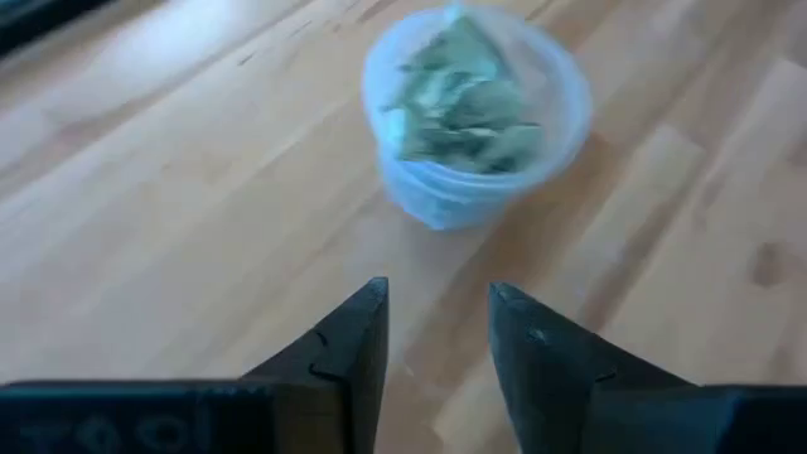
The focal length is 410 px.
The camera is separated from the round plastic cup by 7.5 in.
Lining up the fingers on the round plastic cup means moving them 0.5 in to the right and 0.1 in up.
